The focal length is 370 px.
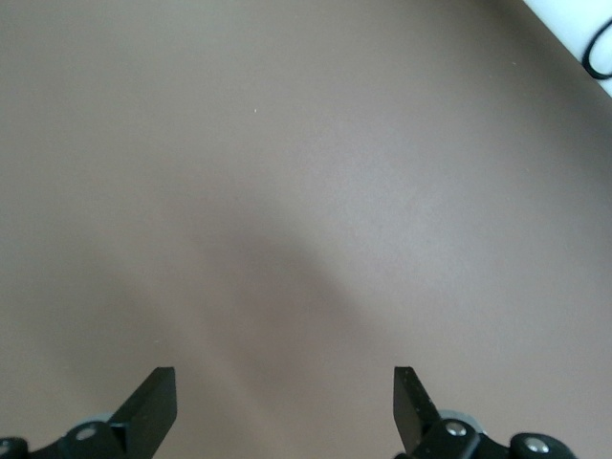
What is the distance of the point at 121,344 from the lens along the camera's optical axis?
0.425 meters

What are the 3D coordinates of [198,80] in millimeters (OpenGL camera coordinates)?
(-124, 172, -414)

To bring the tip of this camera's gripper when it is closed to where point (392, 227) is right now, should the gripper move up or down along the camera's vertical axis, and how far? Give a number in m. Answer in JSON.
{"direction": "up", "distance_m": 0.069}

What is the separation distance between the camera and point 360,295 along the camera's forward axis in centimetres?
39.7

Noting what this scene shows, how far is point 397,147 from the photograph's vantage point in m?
0.392

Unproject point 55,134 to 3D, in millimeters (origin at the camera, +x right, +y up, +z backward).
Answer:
(-298, 117, -432)

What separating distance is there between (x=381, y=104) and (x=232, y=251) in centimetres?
22.6

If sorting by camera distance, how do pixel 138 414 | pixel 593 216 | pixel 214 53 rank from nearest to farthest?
pixel 138 414
pixel 593 216
pixel 214 53

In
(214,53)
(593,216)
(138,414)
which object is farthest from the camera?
(214,53)

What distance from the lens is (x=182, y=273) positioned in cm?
41.8

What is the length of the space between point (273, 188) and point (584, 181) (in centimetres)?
32.1

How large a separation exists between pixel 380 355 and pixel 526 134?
0.276m

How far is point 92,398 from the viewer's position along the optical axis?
1.407 ft

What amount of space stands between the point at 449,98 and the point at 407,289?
0.675 feet

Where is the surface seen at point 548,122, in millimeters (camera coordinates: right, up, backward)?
(245, 113, -376)

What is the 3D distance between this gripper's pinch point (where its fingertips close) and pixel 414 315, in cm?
25.9

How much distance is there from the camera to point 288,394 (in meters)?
0.405

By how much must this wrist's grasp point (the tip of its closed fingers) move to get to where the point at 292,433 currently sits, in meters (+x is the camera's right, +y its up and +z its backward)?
(-0.008, -0.157, -0.240)

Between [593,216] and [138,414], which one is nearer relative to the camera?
[138,414]

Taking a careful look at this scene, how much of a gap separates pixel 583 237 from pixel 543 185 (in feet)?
0.218

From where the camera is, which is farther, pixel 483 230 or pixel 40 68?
pixel 40 68

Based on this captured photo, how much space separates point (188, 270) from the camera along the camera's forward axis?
1.368 feet

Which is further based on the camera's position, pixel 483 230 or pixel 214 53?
pixel 214 53

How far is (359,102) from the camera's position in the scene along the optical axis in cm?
39.6

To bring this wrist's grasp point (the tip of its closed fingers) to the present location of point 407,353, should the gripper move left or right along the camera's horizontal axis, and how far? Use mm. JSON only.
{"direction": "right", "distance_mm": 115}

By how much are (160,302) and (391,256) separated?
0.264 m

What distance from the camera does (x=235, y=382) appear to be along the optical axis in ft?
1.348
